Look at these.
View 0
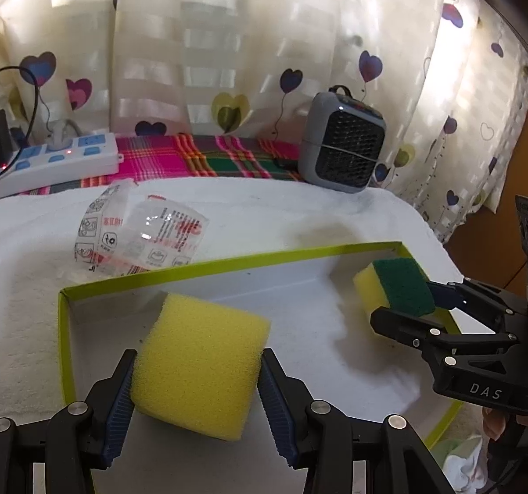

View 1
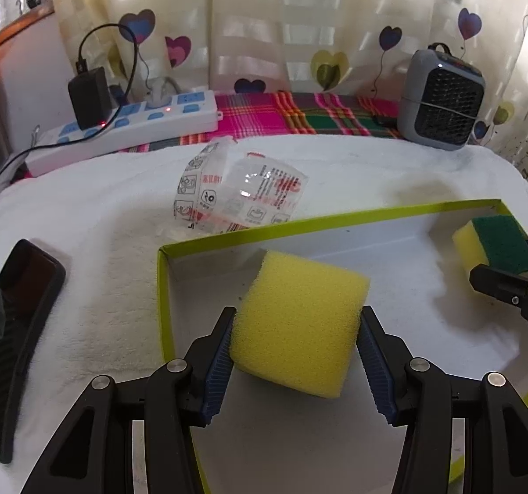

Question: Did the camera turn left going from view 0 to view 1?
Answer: Yes.

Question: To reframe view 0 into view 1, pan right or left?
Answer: Left.

